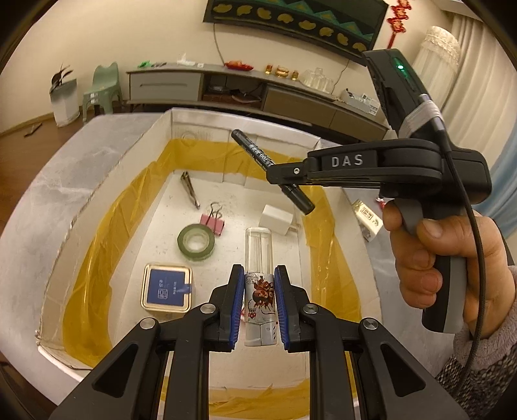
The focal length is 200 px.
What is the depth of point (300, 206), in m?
0.178
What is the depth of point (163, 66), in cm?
107.3
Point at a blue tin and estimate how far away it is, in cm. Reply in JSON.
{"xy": [167, 288], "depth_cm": 15.7}
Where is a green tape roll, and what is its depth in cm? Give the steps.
Pixel: (196, 242)
Edges: (177, 243), (215, 241)
Size in pixels = √((215 − 177)² + (243 − 241)²) = 38 px
True size ≈ 4.8 cm
Distance from the camera = focal length × true size / size in pixels = 200 × 4.8 / 38 = 25.3 cm
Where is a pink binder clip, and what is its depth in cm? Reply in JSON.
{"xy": [213, 223], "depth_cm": 26.2}
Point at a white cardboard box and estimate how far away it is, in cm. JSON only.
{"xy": [246, 120], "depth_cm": 24.7}
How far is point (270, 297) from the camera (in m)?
0.113
